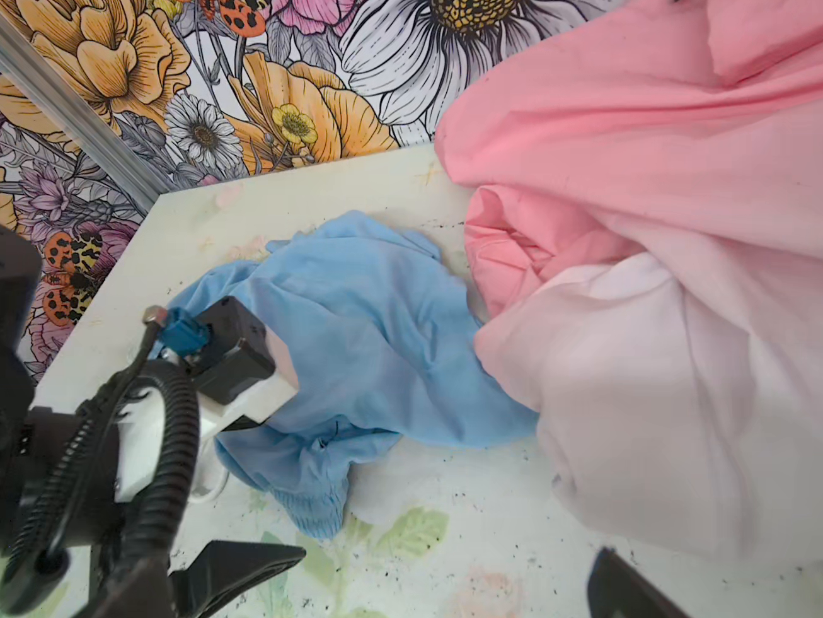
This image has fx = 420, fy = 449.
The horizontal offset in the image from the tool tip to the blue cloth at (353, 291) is 0.018 metres left.
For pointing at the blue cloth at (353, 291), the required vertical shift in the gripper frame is down.
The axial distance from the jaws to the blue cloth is 0.284 metres.
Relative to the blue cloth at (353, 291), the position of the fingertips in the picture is lower.
